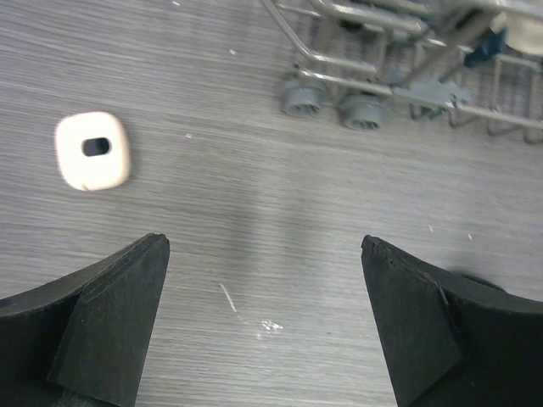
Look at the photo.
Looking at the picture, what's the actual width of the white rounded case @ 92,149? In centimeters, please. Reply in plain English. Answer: The white rounded case @ 92,149 is approximately 4.6 centimeters in width.
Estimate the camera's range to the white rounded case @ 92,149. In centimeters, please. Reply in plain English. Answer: In this image, the depth of the white rounded case @ 92,149 is roughly 21.9 centimeters.
